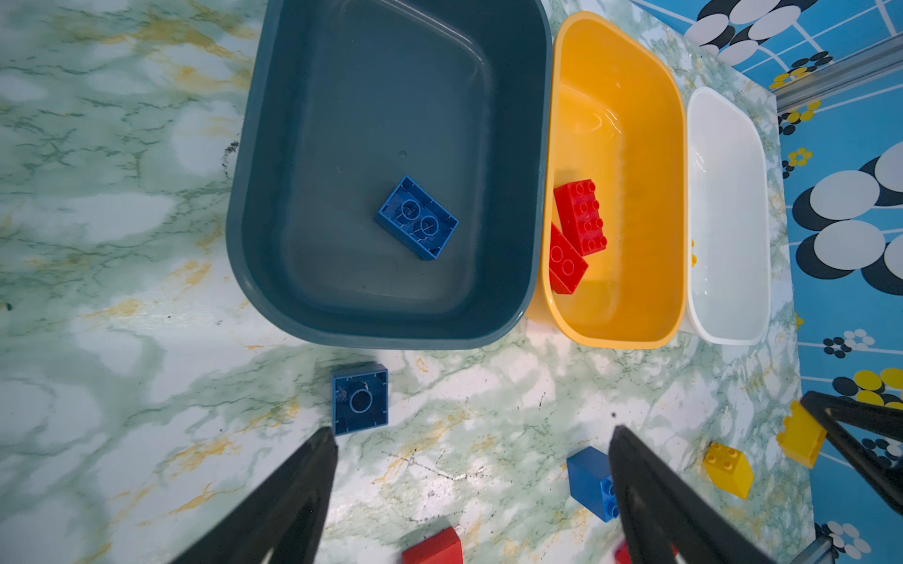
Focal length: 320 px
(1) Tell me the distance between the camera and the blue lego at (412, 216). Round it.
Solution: ~0.22 m
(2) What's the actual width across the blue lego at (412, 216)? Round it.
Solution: ~0.04 m
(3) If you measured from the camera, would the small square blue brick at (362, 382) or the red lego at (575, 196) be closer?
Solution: the small square blue brick
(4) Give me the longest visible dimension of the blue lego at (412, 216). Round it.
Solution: ~0.05 m
